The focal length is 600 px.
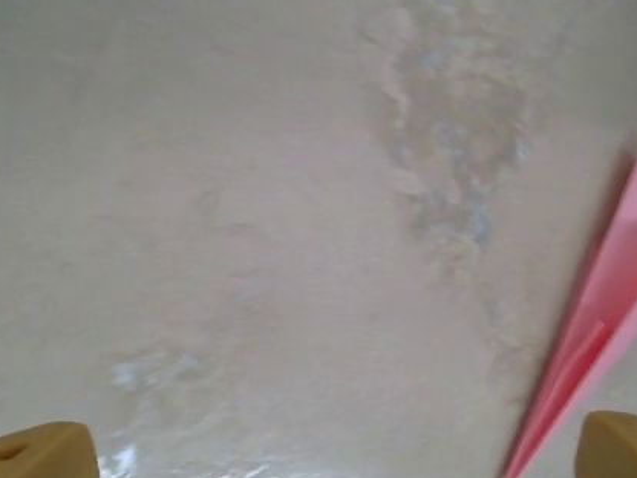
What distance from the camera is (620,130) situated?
31.6cm

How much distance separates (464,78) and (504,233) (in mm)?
73

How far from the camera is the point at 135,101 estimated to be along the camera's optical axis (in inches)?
7.57

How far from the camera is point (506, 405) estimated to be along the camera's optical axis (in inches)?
11.02

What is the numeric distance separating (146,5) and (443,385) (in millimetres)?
191

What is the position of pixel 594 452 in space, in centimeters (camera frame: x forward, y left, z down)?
(8.9, -4.1, 3.2)

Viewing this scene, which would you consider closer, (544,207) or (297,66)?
(297,66)

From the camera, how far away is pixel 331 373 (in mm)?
232

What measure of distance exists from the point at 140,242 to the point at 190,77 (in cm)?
5.8

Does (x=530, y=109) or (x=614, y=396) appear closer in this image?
(x=530, y=109)

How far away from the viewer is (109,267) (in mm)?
190

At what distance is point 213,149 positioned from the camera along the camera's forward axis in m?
0.21

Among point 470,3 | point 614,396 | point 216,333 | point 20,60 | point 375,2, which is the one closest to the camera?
point 20,60

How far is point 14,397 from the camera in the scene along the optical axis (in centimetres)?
17.9

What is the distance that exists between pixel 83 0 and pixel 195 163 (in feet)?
0.20

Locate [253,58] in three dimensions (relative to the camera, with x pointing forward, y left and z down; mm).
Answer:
(211, 23, -64)

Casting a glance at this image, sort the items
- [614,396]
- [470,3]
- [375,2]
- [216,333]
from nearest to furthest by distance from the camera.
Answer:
[216,333], [375,2], [470,3], [614,396]

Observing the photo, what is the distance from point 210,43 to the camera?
0.20 m

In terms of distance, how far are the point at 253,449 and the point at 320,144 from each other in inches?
4.52

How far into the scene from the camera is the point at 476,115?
0.27m

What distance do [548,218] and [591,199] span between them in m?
0.03

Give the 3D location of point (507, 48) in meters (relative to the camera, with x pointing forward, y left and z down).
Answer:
(0.272, -0.088, -0.088)

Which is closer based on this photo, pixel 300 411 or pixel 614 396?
pixel 300 411
